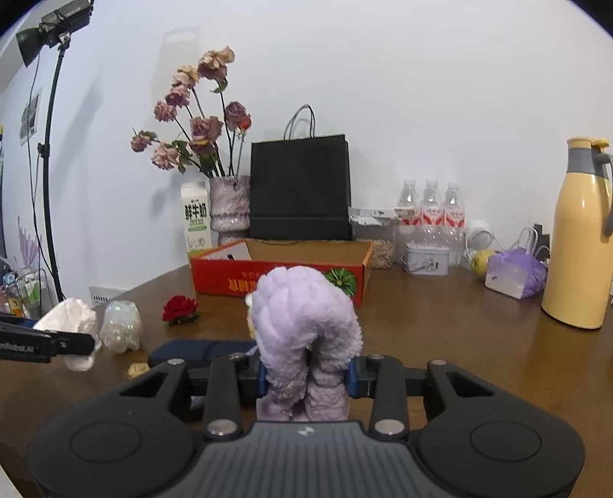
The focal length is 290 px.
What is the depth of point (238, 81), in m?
0.726
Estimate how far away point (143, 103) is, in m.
0.811
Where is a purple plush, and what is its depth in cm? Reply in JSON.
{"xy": [304, 333], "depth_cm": 9.7}
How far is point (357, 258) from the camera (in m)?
0.658
